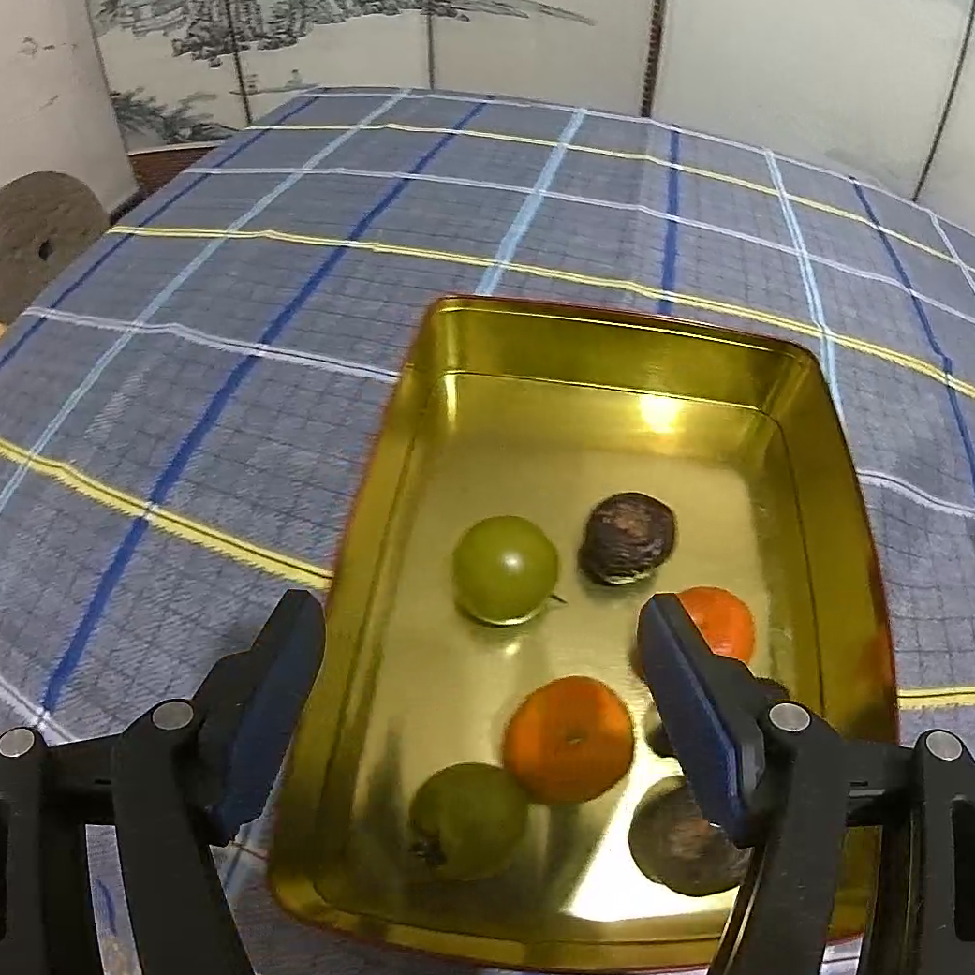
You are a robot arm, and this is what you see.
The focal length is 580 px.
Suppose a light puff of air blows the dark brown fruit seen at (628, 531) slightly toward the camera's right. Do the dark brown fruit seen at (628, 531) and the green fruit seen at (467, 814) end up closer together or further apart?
Further apart.
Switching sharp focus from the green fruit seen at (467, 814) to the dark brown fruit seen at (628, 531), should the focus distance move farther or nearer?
Farther.
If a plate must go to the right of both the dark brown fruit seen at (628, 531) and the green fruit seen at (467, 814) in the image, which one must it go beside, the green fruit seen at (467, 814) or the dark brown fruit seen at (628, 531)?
The dark brown fruit.
